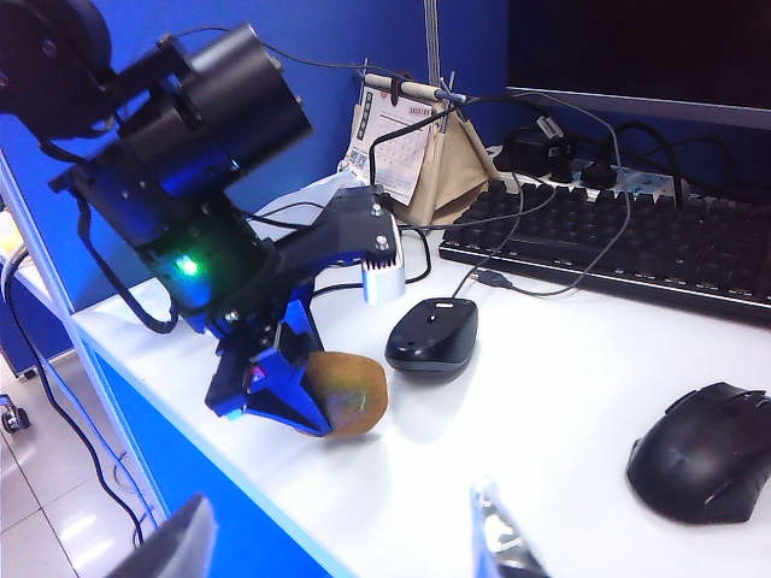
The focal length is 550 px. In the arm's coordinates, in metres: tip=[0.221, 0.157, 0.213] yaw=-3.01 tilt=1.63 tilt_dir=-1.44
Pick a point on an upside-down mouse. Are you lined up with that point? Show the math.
Upside-down mouse: pixel (434, 334)
Spot straight below the gripper: below the image
Gap right in the image ~ 0.020 m
Gap up in the image ~ 0.272 m
Image right, in the arm's axes = (cos(yaw), sin(yaw)) = (cos(-3.01), sin(-3.01)) = (-0.991, -0.131)
Image up, in the arm's axes = (-sin(yaw), cos(yaw)) = (0.131, -0.991)
Move = gap right * image right + gap up * image up = 0.020 * (-0.991, -0.131) + 0.272 * (0.131, -0.991) = (0.016, -0.272) m
New position = tip + move = (0.221, 0.157) + (0.016, -0.272) = (0.237, -0.115) m
Length of the move = sqrt(0.016**2 + (-0.272)**2) = 0.272 m
Lined up (within 0.02 m)? 0.272 >= 0.02, so no
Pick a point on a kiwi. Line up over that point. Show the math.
Kiwi: pixel (351, 394)
Spot straight below the gripper: below the image
Gap right in the image ~ -0.034 m
Gap up in the image ~ 0.198 m
Image right, in the arm's axes = (cos(yaw), sin(yaw)) = (cos(-3.01), sin(-3.01)) = (-0.991, -0.131)
Image up, in the arm's axes = (-sin(yaw), cos(yaw)) = (0.131, -0.991)
Move = gap right * image right + gap up * image up = -0.034 * (-0.991, -0.131) + 0.198 * (0.131, -0.991) = (0.060, -0.192) m
New position = tip + move = (0.221, 0.157) + (0.060, -0.192) = (0.281, -0.035) m
Length of the move = sqrt(0.060**2 + (-0.192)**2) = 0.201 m
Lined up before moving (within 0.02 m)? 0.201 >= 0.02, so no
